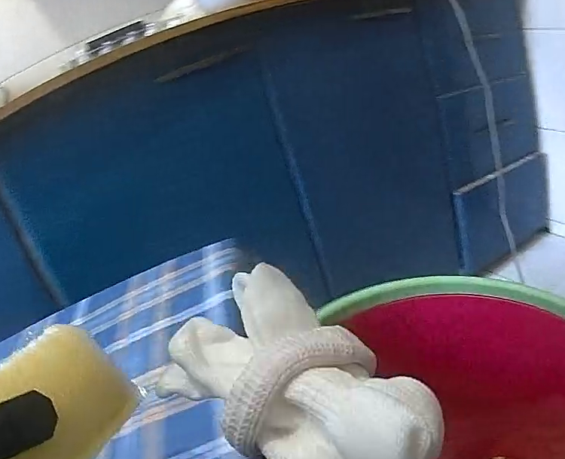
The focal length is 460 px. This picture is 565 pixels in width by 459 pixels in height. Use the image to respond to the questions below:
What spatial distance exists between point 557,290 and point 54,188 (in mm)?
1134

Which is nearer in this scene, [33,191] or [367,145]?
[33,191]

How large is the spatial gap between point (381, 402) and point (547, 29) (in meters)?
1.26

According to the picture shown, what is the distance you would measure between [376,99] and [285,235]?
0.33 metres

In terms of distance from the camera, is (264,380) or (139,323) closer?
(264,380)

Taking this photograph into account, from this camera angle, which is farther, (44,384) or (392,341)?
(392,341)

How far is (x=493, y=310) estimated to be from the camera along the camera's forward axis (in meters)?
0.30

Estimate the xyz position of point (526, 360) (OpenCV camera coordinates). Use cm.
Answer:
(17.6, 8.9, 29.0)

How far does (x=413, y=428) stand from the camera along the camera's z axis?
83 mm

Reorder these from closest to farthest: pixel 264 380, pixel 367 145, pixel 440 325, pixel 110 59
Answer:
pixel 264 380 < pixel 440 325 < pixel 110 59 < pixel 367 145

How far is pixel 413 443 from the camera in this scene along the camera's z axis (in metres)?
0.08

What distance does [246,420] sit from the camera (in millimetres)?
96

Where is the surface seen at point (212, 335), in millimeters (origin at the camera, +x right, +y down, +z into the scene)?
(-19, 28, 123)

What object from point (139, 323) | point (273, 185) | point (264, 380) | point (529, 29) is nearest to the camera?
point (264, 380)

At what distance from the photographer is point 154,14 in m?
1.13

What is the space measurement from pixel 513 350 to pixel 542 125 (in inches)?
43.01

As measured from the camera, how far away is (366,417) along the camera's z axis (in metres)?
0.09

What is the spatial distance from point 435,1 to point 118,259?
0.83 meters

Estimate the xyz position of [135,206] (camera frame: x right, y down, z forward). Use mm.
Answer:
(-238, -44, 727)

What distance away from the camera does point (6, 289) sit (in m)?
0.65

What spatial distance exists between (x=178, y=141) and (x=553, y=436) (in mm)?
664

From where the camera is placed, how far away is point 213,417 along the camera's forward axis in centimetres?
23.5

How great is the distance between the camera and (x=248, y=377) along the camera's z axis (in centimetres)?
9.9
